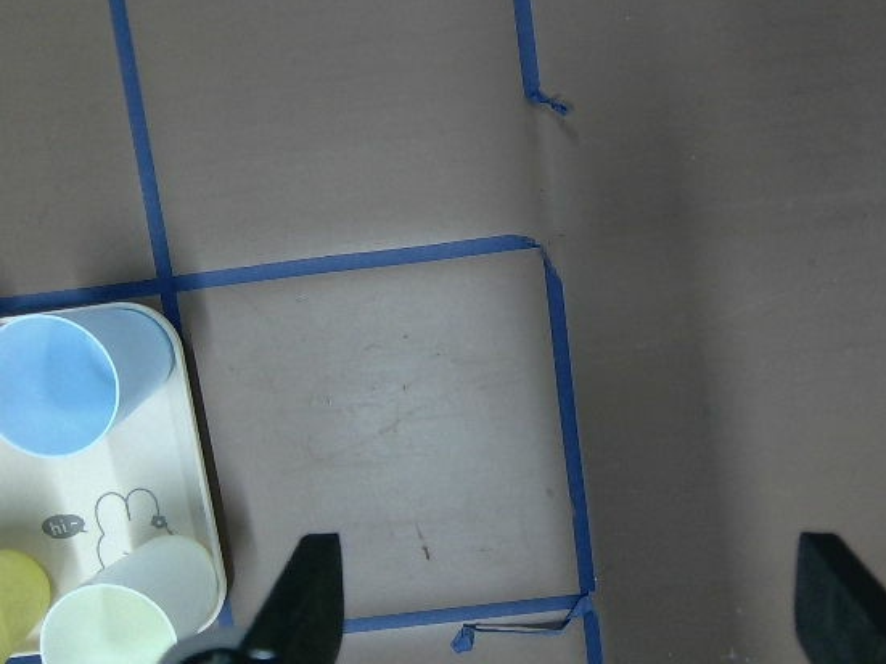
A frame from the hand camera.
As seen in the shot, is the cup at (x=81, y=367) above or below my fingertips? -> Above.
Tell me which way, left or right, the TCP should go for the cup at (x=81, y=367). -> Left.
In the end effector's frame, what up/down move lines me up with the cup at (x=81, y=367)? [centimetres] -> Down: 3.0 centimetres.
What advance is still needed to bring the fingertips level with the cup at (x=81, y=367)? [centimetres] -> 29.7 centimetres.
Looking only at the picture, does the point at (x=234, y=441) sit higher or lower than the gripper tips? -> Higher.
